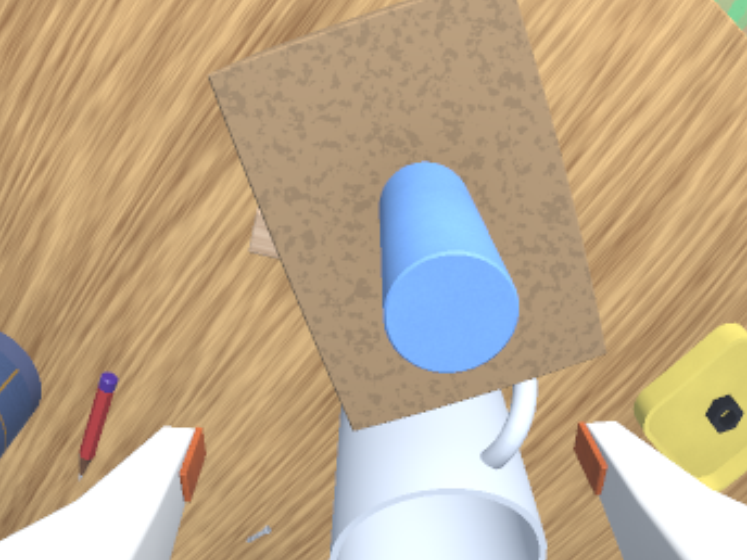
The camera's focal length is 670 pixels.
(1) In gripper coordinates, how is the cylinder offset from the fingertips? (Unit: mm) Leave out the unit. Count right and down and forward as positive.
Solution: [+10, -26, +22]
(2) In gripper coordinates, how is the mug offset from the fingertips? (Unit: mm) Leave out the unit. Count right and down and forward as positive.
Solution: [+35, +166, +155]
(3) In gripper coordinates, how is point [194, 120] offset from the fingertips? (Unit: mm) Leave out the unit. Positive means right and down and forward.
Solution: [-82, -32, +199]
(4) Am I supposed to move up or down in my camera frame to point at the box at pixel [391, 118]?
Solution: up
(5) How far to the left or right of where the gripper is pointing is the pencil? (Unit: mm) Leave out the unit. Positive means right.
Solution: -153
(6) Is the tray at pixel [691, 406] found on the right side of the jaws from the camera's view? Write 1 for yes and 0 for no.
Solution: 1
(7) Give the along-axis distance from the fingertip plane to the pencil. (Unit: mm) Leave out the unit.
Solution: 196
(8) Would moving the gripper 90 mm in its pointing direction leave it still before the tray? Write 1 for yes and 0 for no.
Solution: 1
